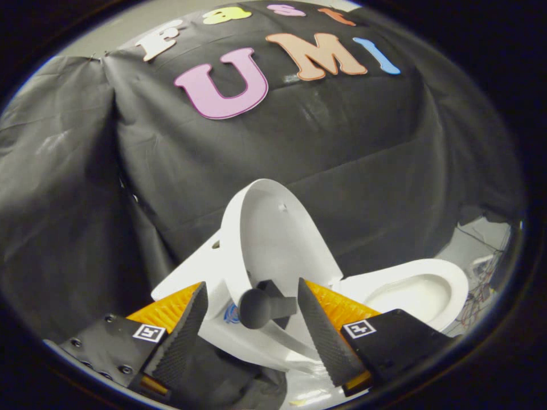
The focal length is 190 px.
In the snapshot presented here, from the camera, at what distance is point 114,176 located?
0.453m

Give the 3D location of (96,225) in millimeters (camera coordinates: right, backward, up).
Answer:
(-454, -317, -56)

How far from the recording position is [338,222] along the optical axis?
0.667 metres

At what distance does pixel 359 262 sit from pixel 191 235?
0.711 metres

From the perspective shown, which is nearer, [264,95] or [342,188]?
[264,95]

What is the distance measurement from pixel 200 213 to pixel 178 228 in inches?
4.27

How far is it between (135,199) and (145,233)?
0.162m

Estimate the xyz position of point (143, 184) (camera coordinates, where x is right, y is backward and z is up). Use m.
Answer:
(-0.466, -0.558, 0.091)

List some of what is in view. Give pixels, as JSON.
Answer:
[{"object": "toilet bowl", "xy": [421, 291]}, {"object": "toilet lid", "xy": [276, 238]}]

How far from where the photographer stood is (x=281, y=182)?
0.613 metres

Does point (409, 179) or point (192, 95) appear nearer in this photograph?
point (192, 95)

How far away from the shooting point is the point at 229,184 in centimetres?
59.8

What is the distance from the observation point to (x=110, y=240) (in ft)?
1.161

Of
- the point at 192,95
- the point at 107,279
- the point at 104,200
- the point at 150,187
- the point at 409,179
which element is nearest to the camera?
the point at 107,279

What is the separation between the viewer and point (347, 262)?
2.382 ft

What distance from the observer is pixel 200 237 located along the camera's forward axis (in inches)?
24.49

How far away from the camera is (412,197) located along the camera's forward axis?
2.200ft

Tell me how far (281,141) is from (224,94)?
0.269 m
